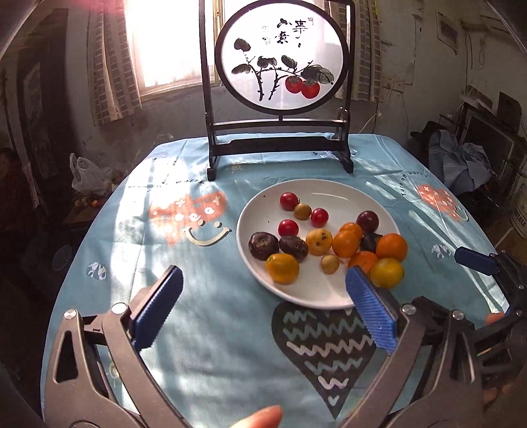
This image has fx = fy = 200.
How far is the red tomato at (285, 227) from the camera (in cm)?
30.0
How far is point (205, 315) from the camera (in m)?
0.220
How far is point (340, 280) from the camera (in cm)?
24.8
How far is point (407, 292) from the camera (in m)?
0.221
